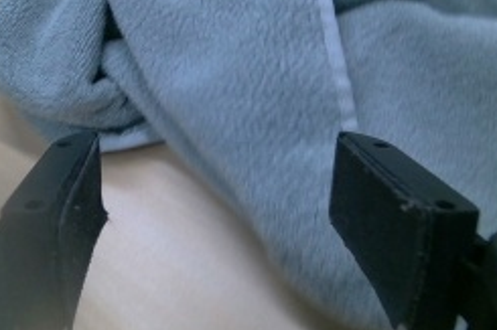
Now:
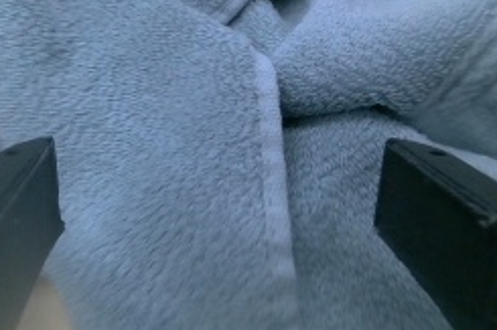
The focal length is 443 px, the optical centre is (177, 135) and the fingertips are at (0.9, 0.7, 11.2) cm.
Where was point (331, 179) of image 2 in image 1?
[368, 39]
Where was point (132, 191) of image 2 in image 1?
[227, 51]
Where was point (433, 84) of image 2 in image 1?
out of view
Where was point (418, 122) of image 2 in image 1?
[428, 0]
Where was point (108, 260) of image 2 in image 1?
[219, 84]
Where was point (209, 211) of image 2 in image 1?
[285, 53]
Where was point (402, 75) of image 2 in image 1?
out of view
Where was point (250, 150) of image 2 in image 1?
[312, 15]
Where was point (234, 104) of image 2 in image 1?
out of view
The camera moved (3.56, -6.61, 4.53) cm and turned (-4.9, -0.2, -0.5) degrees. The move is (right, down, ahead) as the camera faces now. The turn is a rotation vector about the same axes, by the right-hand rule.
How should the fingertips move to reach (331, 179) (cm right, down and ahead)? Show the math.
Match in image 1: (368, 39)
Lens distortion: small
With the camera's turn undone = (368, 39) rotated by (4.9, 0.2, 0.5) degrees = (375, 0)
Parallax in y = 0 − 179 = -179 px
Pixels from centre = 0 − 135 = -135 px
Depth = (focal length × move down − pixels from centre × move ahead) ÷ parallax = (443 × (-6.61) − (-135) × 4.53) ÷ (-179) = (-2928.23 − (-611.55)) ÷ (-179) = -2316.68 ÷ (-179) = 12.9 cm
Right of the camera = (x − centre x) × depth ÷ focal length = (331 − 177) × 12.9 ÷ 443 = 4.5 cm
Down from the camera = (y − centre y) × depth ÷ focal length = (179 − 135) × 12.9 ÷ 443 = 1.3 cm
Offset = (right, down, depth) − fingertips = (4.5, 1.3, 12.9) − (0.9, 0.7, 11.2) = (3.6, 0.6, 1.7) cm
Between the fingers? maybe
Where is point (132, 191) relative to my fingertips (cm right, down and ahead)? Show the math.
Match in image 1: (227, 51)
Lens distortion: small
With the camera's turn undone = (227, 51) rotated by (4.9, 0.2, 0.5) degrees = (231, 11)
Parallax in y = 11 − 191 = -180 px
Pixels from centre = 11 − 135 = -124 px
Depth = (focal length × move down − pixels from centre × move ahead) ÷ parallax = (443 × (-6.61) − (-124) × 4.53) ÷ (-180) = (-2928.23 − (-561.72)) ÷ (-180) = -2366.51 ÷ (-180) = 13.1 cm
Right of the camera = (x − centre x) × depth ÷ focal length = (132 − 177) × 13.1 ÷ 443 = -1.3 cm
Down from the camera = (y − centre y) × depth ÷ focal length = (191 − 135) × 13.1 ÷ 443 = 1.7 cm
Offset = (right, down, depth) − fingertips = (-1.3, 1.7, 13.1) − (0.9, 0.7, 11.2) = (-2.2, 1.0, 1.9) cm
Between the fingers? no
